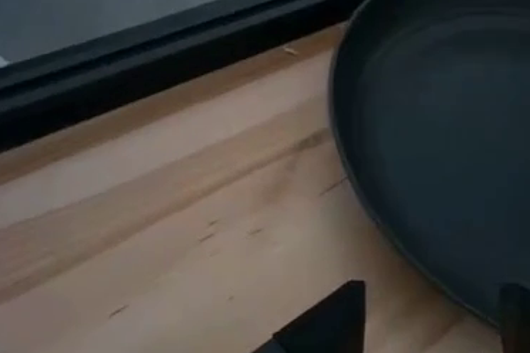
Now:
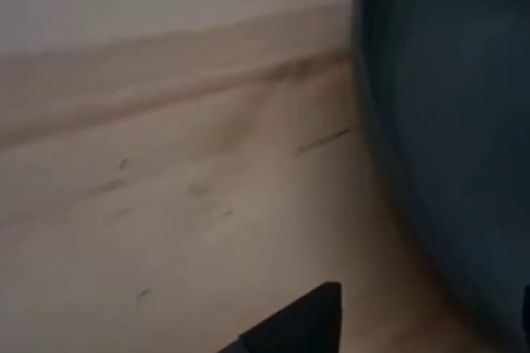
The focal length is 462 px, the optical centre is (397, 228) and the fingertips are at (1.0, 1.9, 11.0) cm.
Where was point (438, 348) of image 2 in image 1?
[432, 315]
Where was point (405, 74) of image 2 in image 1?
[385, 128]
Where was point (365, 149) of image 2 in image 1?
[354, 192]
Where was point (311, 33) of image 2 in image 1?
[316, 116]
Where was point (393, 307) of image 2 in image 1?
[394, 289]
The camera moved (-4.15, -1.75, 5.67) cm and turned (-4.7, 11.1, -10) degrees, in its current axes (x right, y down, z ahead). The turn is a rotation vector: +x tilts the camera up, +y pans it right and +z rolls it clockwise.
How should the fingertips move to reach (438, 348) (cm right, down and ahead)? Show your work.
Match in image 1: (432, 315)
Lens distortion: small
With the camera's turn undone = (432, 315) rotated by (4.7, -11.1, 10) degrees = (330, 274)
Parallax in x = 330 − 438 = -108 px
Pixels from centre = 330 − 397 = -67 px
Depth = (focal length × move right − pixels from centre × move ahead) ÷ parallax = (462 × (-4.15) − (-67) × 5.67) ÷ (-108) = (-1917.3 − (-379.89)) ÷ (-108) = -1537.41 ÷ (-108) = 14.2 cm
Right of the camera = (x − centre x) × depth ÷ focal length = (438 − 397) × 14.2 ÷ 462 = 1.3 cm
Down from the camera = (y − centre y) × depth ÷ focal length = (348 − 228) × 14.2 ÷ 462 = 3.7 cm
From the fingertips = (right, down, depth) − fingertips = (1.3, 3.7, 14.2) − (1.0, 1.9, 11.0) = (0.3, 1.8, 3.2) cm
Between the fingers? no
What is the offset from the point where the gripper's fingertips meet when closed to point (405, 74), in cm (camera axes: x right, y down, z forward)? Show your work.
Match in image 1: (385, 128)
Lens distortion: small
With the camera's turn undone = (385, 128) rotated by (4.7, -11.1, 10) degrees = (315, 76)
Parallax in x = 315 − 405 = -90 px
Pixels from centre = 315 − 397 = -82 px
Depth = (focal length × move right − pixels from centre × move ahead) ÷ parallax = (462 × (-4.15) − (-82) × 5.67) ÷ (-90) = (-1917.3 − (-464.94)) ÷ (-90) = -1452.36 ÷ (-90) = 16.1 cm
Right of the camera = (x − centre x) × depth ÷ focal length = (405 − 397) × 16.1 ÷ 462 = 0.3 cm
Down from the camera = (y − centre y) × depth ÷ focal length = (74 − 228) × 16.1 ÷ 462 = -5.4 cm
From the fingertips = (right, down, depth) − fingertips = (0.3, -5.4, 16.1) − (1.0, 1.9, 11.0) = (-0.7, -7.3, 5.1) cm
Between the fingers? no
